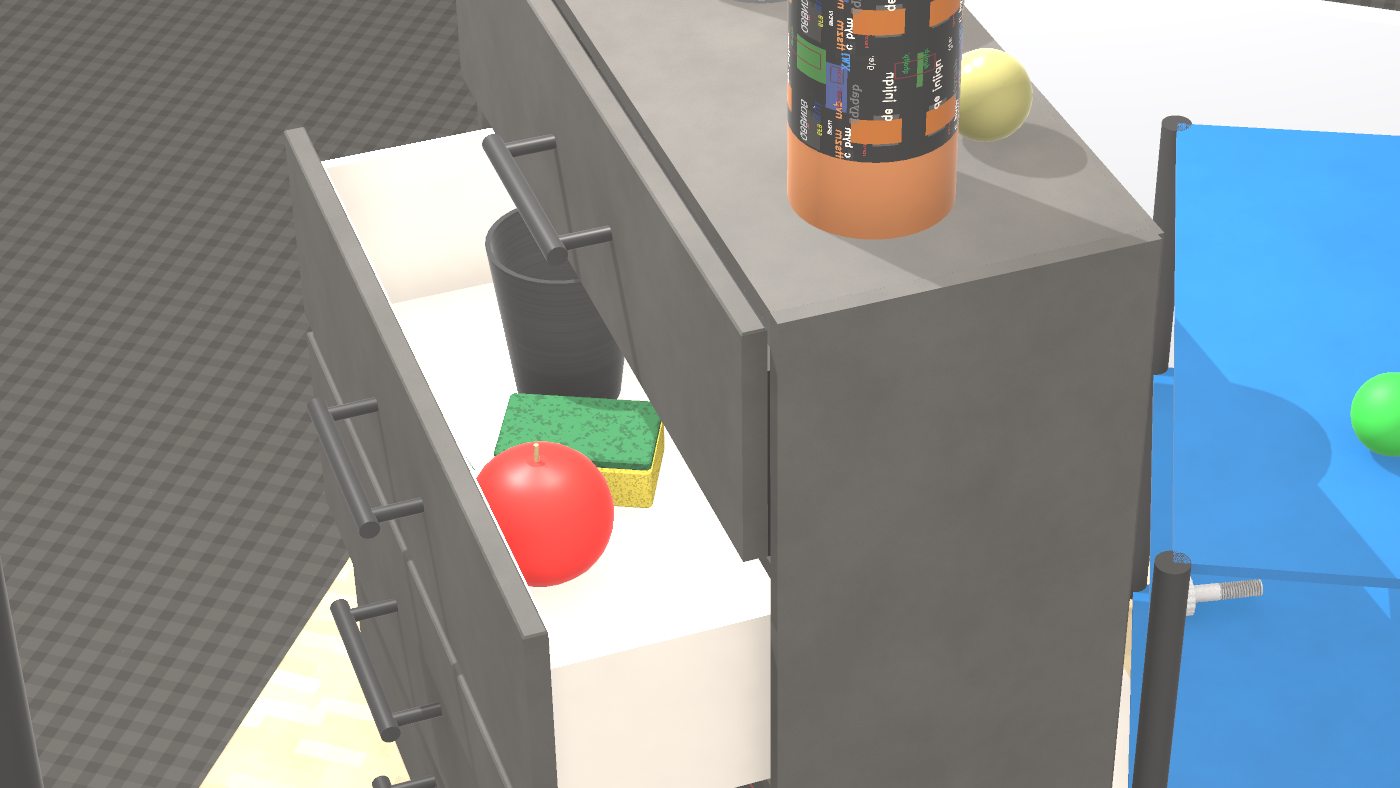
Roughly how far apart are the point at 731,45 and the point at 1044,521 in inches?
10.98

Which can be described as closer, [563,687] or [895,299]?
[895,299]

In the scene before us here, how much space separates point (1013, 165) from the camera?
1.360m

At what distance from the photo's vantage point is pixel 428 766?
176.1cm

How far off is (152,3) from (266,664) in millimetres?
1339

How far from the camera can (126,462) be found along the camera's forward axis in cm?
314.1

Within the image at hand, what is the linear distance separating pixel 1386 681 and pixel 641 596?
425 mm

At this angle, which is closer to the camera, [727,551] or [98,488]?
[727,551]

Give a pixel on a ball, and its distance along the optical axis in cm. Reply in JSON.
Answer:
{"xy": [992, 95], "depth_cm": 134.7}

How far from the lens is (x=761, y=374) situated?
50.89 inches

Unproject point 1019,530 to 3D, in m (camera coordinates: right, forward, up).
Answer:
(0.148, 1.382, -0.063)

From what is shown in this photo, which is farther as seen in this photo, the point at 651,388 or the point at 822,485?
the point at 651,388

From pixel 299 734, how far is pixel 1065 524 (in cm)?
67.8

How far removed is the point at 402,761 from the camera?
1874 millimetres

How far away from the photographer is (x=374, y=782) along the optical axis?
5.726 ft

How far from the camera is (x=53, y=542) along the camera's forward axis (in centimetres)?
303.7

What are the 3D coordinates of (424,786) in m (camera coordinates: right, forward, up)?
(-0.161, 1.745, -0.230)

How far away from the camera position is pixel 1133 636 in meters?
1.948
